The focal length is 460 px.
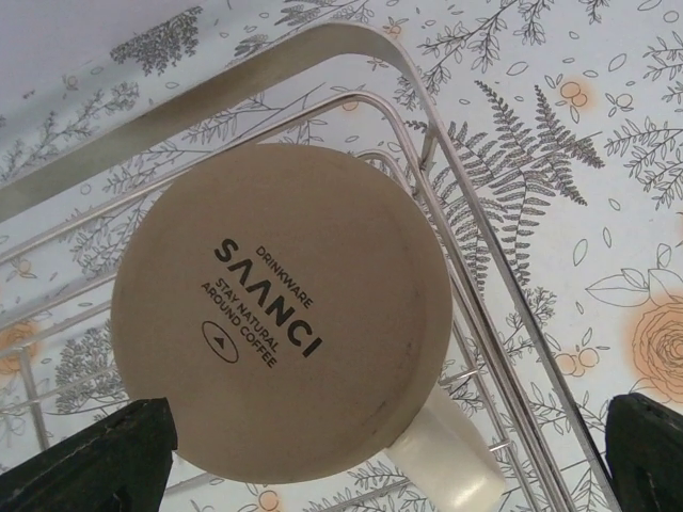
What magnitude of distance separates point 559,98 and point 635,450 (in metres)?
0.176

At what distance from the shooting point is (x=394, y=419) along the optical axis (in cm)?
10.9

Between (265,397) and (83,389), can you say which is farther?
(83,389)

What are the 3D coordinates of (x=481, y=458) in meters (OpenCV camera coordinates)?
(0.038, 0.054, 0.121)

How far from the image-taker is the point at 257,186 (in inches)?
4.75

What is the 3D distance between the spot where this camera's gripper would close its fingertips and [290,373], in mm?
29

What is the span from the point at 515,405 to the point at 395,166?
122 mm

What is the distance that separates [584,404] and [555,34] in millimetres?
171

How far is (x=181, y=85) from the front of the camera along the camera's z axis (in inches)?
10.24

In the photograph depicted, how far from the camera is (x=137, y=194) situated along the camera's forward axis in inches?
9.98

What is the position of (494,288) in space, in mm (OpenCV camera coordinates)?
(70, 15, 205)

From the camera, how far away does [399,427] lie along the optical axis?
4.33 inches

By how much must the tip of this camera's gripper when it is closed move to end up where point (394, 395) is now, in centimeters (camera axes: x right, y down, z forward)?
(0.3, -0.1, 1.3)

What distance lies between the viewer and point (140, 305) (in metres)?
0.125

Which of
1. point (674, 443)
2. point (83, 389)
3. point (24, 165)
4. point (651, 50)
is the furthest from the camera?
point (24, 165)

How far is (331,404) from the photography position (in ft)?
0.364

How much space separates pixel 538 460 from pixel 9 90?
34.8cm

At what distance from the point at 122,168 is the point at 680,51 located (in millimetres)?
286

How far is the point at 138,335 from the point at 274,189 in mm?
52

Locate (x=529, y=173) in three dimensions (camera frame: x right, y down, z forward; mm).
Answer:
(87, -38, 207)

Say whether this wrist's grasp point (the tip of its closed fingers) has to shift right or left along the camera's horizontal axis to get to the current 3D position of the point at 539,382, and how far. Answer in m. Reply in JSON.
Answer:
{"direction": "right", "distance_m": 0.077}

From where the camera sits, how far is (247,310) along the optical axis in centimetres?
11.8

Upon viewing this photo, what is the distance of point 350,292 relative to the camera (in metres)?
0.112

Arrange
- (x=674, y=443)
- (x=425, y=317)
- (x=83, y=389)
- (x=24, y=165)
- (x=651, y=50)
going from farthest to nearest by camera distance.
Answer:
(x=24, y=165) > (x=83, y=389) > (x=651, y=50) > (x=425, y=317) > (x=674, y=443)

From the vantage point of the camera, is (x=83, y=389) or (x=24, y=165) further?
(x=24, y=165)

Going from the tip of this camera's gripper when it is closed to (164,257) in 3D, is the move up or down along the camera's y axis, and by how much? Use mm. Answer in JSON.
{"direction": "up", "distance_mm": 34}

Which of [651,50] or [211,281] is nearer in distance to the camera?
[211,281]
